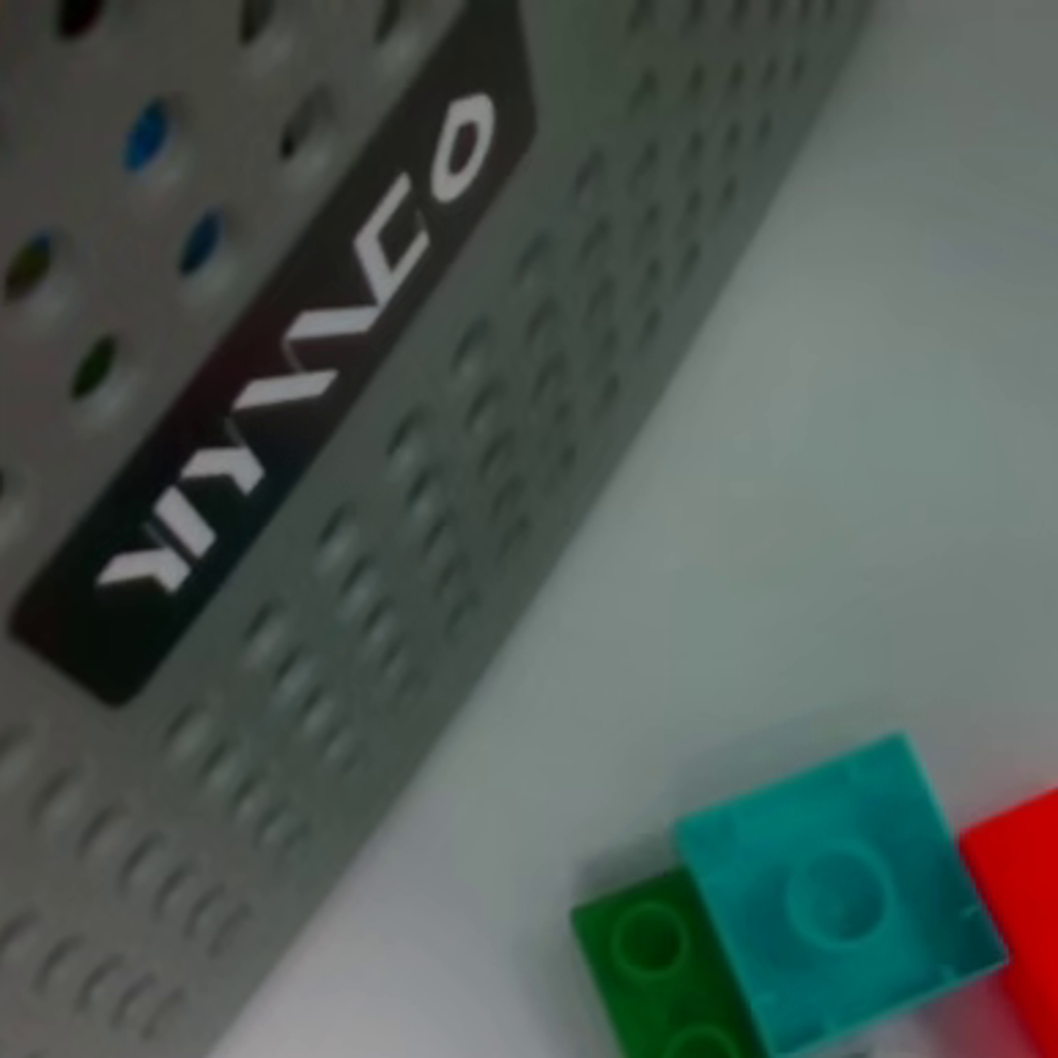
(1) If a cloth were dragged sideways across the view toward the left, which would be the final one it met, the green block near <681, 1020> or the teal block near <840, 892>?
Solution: The green block.
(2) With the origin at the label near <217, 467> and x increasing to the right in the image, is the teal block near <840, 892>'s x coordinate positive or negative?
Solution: Positive.
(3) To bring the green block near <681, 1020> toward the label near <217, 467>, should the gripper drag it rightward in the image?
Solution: No.
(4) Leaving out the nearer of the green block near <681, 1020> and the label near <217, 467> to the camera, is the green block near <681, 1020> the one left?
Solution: Yes.
